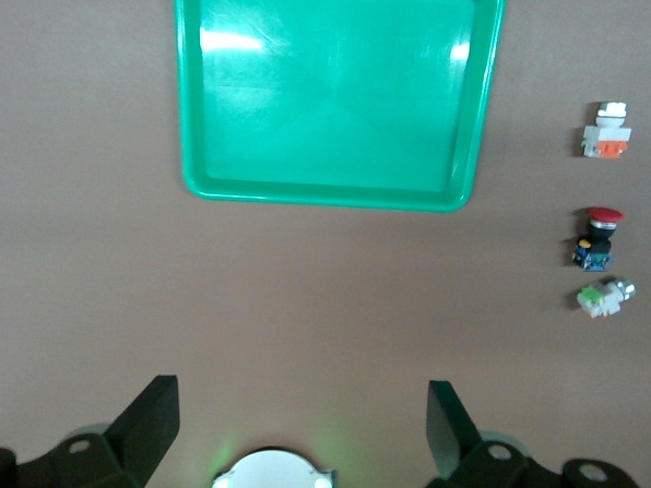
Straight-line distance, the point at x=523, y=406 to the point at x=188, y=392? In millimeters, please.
513 mm
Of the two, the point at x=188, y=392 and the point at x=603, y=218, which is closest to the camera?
the point at x=603, y=218
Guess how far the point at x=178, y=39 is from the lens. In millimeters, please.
438 mm
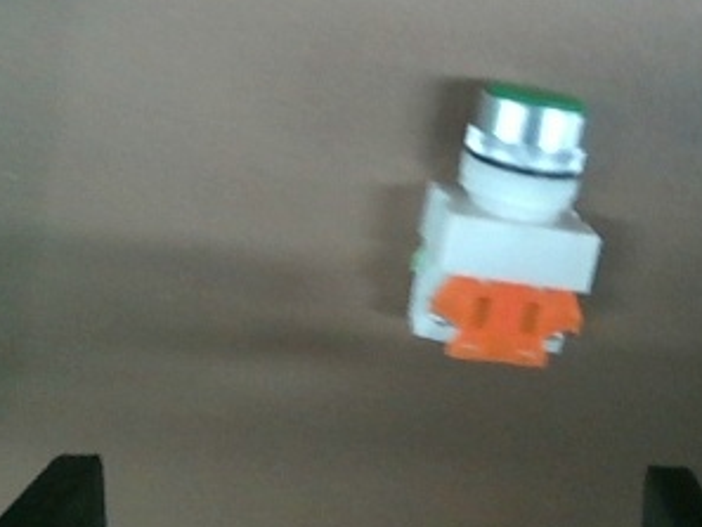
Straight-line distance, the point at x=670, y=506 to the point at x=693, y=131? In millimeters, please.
123 mm
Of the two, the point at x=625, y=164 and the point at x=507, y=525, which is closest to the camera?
the point at x=625, y=164
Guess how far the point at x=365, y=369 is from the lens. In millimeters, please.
246 mm
